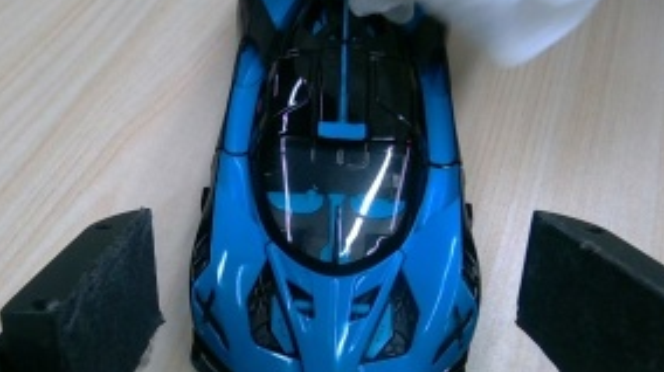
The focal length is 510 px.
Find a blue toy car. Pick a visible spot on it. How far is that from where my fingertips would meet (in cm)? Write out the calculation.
Where the fingertips would meet: at (337, 239), depth ≈ 11.4 cm
Blue toy car: at (337, 279), depth ≈ 11.8 cm
Forward = object depth - fingertip depth = 11.8 - 11.4 = 0.4 cm
Right of the fingertips ≈ 0.0 cm
Down from the fingertips ≈ 1.0 cm
Total distance = sqrt(forward^2 + right^2 + down^2) = sqrt(0.4^2 + 0.0^2 + 1.0^2) = 1.1 cm
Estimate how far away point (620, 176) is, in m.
0.16
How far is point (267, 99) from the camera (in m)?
0.14
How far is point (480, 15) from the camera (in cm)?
11.1
